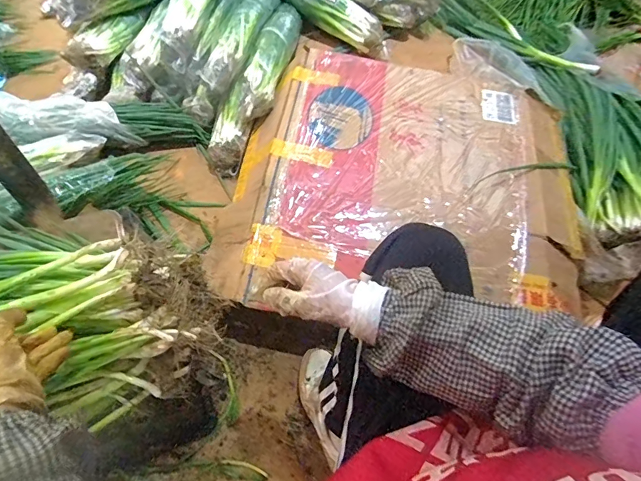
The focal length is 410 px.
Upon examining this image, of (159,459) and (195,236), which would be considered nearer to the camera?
(159,459)

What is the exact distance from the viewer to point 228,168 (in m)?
1.017

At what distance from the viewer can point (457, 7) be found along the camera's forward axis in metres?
1.427

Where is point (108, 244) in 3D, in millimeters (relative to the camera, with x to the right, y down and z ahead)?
(-276, 5, 517)

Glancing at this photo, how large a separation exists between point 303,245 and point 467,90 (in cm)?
62.3

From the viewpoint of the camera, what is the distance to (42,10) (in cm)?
126.7

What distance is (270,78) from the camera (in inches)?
39.96

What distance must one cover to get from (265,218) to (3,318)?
0.529 m

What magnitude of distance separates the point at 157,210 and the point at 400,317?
2.530 ft

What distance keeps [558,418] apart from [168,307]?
16.08 inches

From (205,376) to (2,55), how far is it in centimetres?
110.4

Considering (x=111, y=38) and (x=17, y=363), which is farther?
(x=111, y=38)

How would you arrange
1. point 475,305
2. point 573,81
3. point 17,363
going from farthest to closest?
point 573,81
point 475,305
point 17,363

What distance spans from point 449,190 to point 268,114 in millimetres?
460

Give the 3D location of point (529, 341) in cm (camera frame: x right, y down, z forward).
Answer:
(17.7, 8.6, 36.3)

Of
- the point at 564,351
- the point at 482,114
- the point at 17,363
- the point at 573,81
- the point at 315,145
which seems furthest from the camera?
the point at 573,81

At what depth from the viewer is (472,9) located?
1419 mm

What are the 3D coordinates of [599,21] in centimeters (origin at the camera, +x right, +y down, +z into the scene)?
(96.4, -76.1, 150.3)

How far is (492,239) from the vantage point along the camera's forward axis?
842mm

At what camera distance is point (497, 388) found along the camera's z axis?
363 mm

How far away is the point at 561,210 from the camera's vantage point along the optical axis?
933 millimetres

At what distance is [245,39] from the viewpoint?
1.049 meters

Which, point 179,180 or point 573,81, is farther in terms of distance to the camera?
point 573,81
